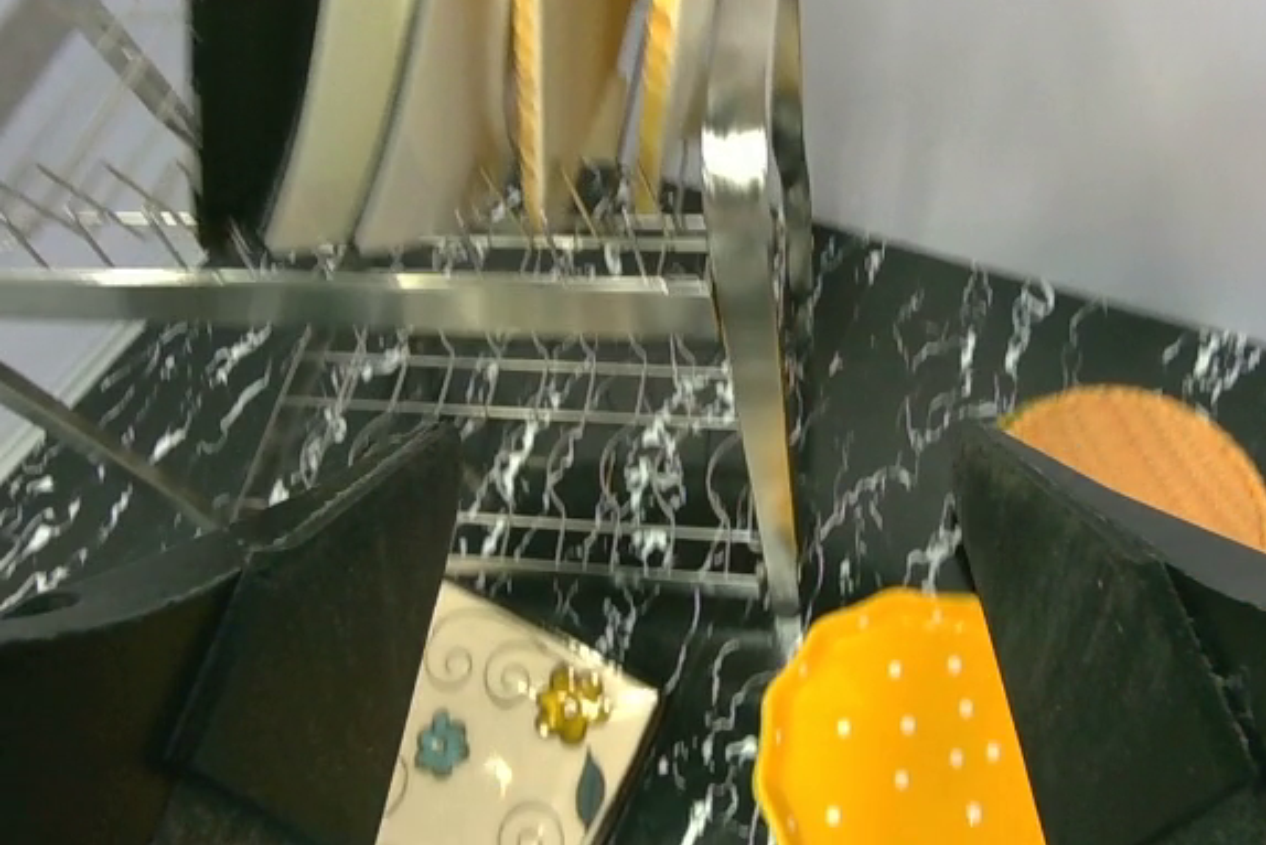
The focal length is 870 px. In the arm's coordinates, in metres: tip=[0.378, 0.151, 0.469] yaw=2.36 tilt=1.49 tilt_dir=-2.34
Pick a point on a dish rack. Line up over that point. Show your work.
Dish rack: at (481, 325)
Spot straight below the gripper: (793, 794)
Offset right in the picture ≈ -0.095 m
Offset up in the picture ≈ 0.113 m
Picture right, in the arm's axes = (cos(yaw), sin(yaw)) = (cos(2.36), sin(2.36)) = (-0.710, 0.704)
Picture up, in the arm's axes = (-sin(yaw), cos(yaw)) = (-0.704, -0.710)
Move = offset right * picture right + offset up * picture up = -0.095 * (-0.710, 0.704) + 0.113 * (-0.704, -0.710) = (-0.012, -0.147) m
Goal = tip + move = (0.378, 0.151) + (-0.012, -0.147) = (0.366, 0.004) m
Length of the move = sqrt((-0.012)^2 + (-0.147)^2) = 0.147 m
Lined up before the move (within 0.02 m)? 0.147 >= 0.02, so no
